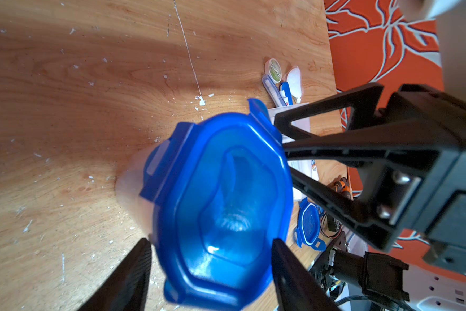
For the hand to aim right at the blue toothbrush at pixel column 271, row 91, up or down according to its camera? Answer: up
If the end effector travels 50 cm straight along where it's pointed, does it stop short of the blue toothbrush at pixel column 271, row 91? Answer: No.
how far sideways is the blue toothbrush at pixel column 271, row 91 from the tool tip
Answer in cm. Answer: 11.0 to the right
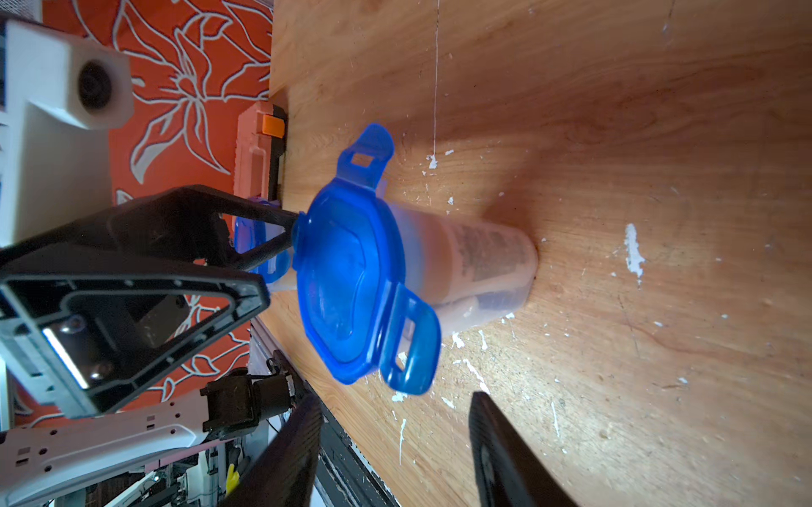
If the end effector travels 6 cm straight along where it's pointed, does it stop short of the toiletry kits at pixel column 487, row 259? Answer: Yes.
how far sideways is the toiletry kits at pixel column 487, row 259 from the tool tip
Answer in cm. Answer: 5.1 to the right
